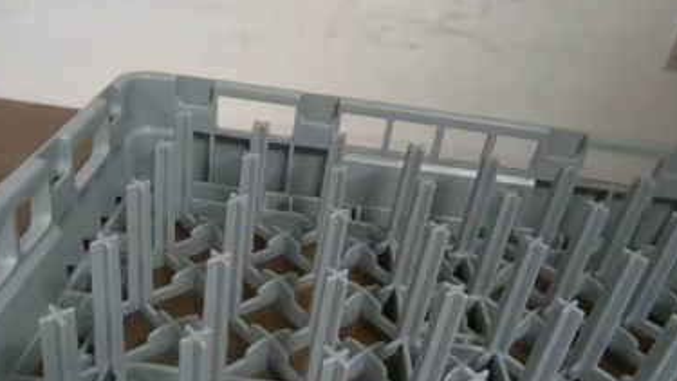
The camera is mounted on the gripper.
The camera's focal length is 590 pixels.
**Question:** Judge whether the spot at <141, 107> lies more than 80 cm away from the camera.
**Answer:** no

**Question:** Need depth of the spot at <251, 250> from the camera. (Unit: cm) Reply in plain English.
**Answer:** The spot at <251, 250> sits about 39.8 cm away.

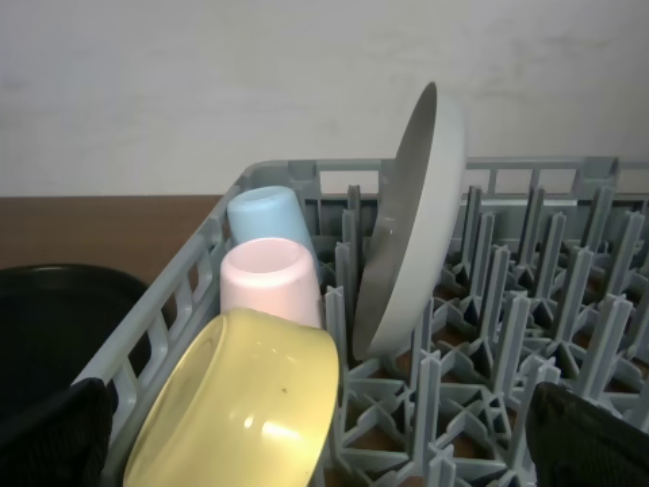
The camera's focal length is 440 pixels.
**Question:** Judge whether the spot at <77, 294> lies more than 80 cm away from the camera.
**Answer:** no

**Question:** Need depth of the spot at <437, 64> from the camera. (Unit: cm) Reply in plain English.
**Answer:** The spot at <437, 64> sits about 54.3 cm away.

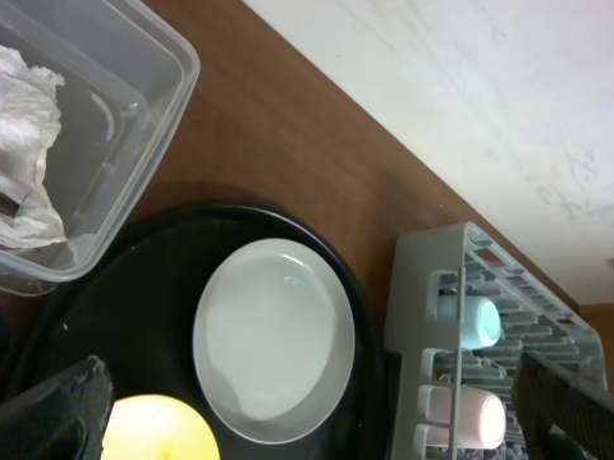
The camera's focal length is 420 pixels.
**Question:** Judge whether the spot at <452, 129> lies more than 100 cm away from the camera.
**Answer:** no

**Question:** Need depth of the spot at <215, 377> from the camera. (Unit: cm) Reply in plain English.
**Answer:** The spot at <215, 377> sits about 36.4 cm away.

